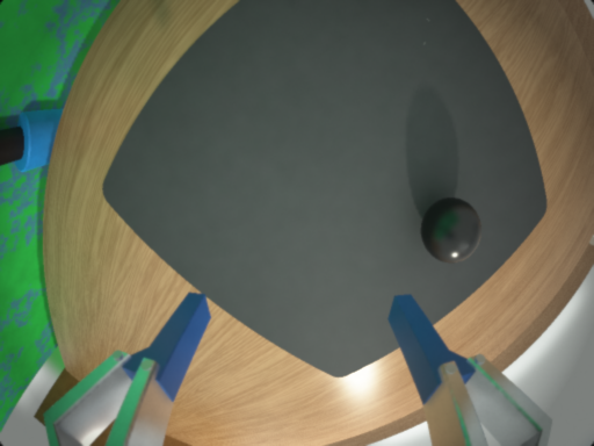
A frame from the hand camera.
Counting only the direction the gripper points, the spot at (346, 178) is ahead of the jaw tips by 9.8 cm.
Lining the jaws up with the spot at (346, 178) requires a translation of 3.7 cm right and 5.2 cm up.
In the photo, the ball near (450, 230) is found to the right of the gripper.
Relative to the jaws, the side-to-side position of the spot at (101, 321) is 34.5 cm left.
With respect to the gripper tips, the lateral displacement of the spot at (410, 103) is 9.1 cm right.
